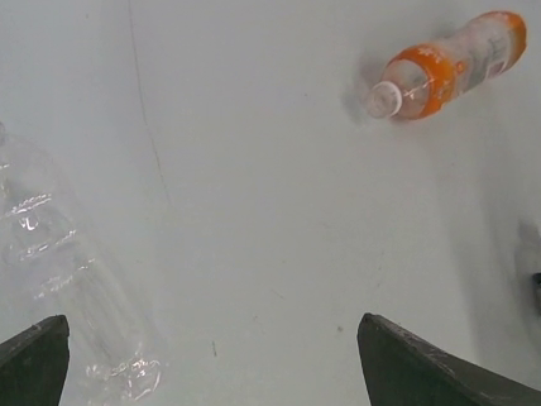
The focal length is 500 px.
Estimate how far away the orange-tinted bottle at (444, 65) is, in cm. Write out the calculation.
Physical span: about 5.7 cm
Edge pixels: (430, 41), (461, 92)
Span in pixels = sqrt((461 - 430)^2 + (92 - 41)^2) = 60 px
Distance from the camera = focal length * physical span / span in pixels = 500 * 5.7 / 60 = 47.5 cm
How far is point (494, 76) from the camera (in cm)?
51.3
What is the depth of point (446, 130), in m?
0.503
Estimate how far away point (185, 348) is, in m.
0.334
